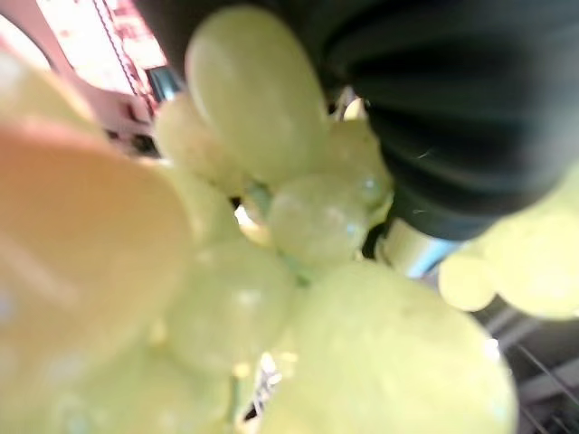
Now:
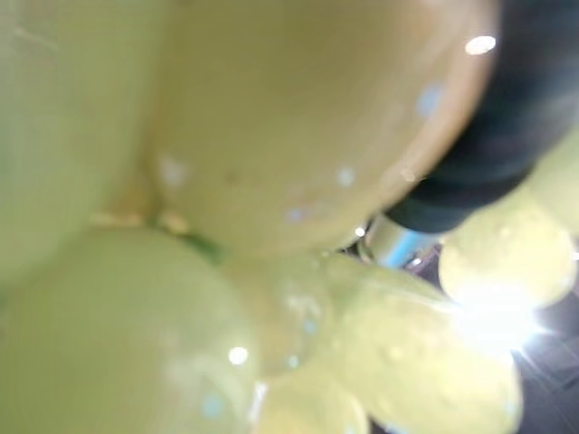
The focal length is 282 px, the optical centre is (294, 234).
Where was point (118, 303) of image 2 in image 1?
out of view
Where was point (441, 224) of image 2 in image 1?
on the gripper
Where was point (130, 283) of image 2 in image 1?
out of view
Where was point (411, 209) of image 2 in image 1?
on the gripper
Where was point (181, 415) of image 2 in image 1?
out of view
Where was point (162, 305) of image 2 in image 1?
out of view
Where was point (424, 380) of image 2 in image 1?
out of view
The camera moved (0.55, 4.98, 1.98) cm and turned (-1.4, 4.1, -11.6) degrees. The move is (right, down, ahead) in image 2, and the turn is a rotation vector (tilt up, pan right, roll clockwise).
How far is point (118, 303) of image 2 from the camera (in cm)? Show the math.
In image 1: out of view, so can't triangulate
Depth by eye ≈ 3.7 cm
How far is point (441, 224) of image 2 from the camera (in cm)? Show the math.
In image 1: it moves with the camera, so can't triangulate
Depth by eye ≈ 7.2 cm
